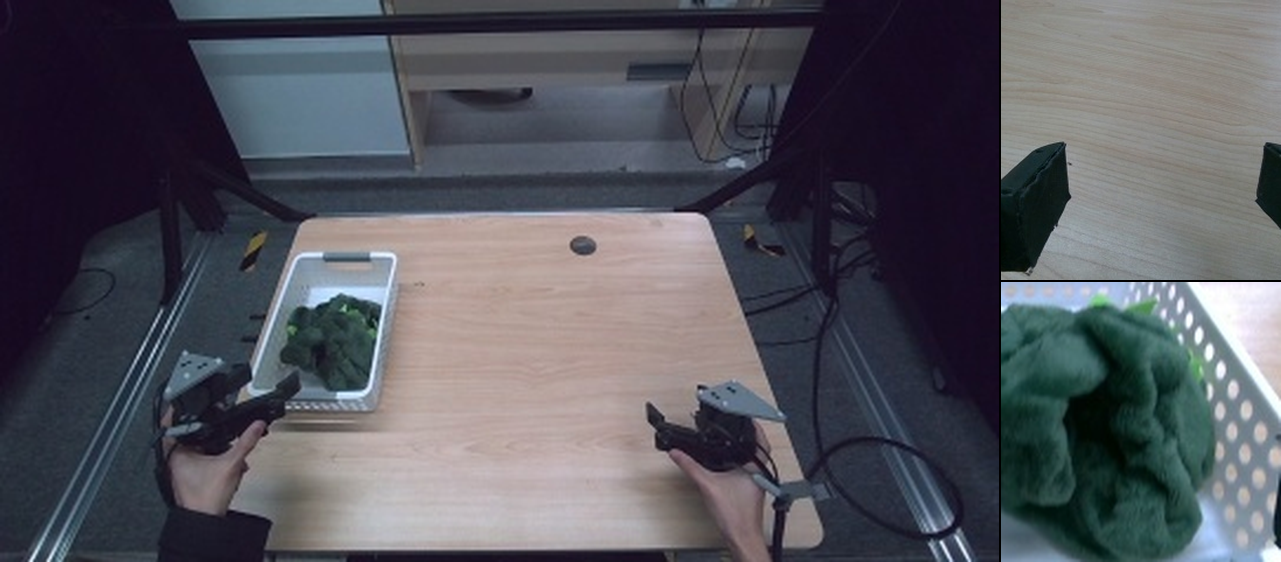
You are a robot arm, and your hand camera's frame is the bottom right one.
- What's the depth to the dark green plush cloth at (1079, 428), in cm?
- ~22.6 cm
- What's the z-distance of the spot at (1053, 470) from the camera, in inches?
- ~6.9 in
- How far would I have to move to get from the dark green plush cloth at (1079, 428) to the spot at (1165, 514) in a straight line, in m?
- ~0.056 m
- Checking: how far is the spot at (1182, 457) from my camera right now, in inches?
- ~8.8 in
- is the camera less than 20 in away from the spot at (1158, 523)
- yes
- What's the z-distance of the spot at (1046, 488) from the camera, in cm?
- ~18.1 cm
